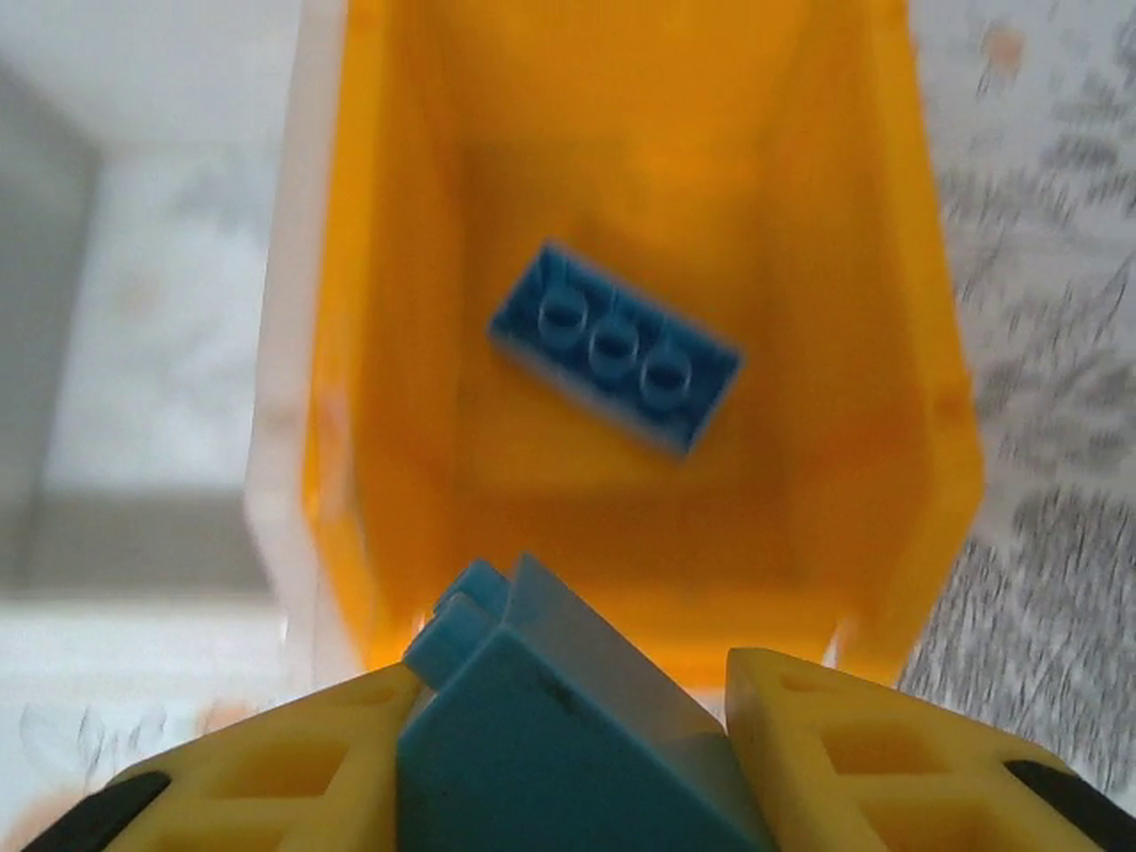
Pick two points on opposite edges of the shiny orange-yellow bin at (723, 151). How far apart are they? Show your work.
Physical size ≈ 12.0 cm
Edges: (316, 343), (957, 343)
Size in the image = 957 − 316 = 641 px
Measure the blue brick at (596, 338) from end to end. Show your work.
Physical size ≈ 6.2 cm
Edges: (513, 289), (714, 408)
Size in the image = √((714 − 513)² + (408 − 289)²) = 234 px
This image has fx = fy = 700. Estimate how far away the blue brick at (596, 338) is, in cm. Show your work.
Distance = focal length × physical size / size in the image = 700 × 6.2 / 234 = 18.5 cm
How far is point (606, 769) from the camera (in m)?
0.068
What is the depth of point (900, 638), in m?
0.147
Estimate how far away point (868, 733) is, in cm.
7.1
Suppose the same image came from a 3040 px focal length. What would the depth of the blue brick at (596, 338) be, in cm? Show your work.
Distance = focal length × physical size / size in the image = 3040 × 6.2 / 234 = 80.5 cm
